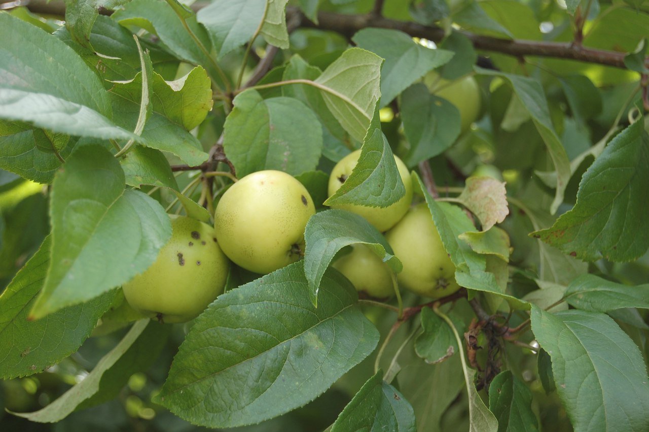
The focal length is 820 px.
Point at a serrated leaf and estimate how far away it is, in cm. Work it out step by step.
Position in the image: (267, 350)
Opposite edges: (158, 402), (357, 306)
Size in the image = √((357 − 158)² + (402 − 306)²) = 221 px
Real size ≈ 8.7 cm
Distance from the camera = focal length × real size ÷ size in the image = 820 × 8.7 ÷ 221 = 32.3 cm
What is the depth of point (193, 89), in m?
0.341
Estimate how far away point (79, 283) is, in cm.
24.9
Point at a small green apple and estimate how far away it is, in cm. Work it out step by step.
Position in the image: (180, 274)
Opposite edges: (148, 315), (213, 229)
Size in the image = √((213 − 148)² + (315 − 229)²) = 108 px
Real size ≈ 4.5 cm
Distance from the camera = focal length × real size ÷ size in the image = 820 × 4.5 ÷ 108 = 34.2 cm
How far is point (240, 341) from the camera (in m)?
0.320
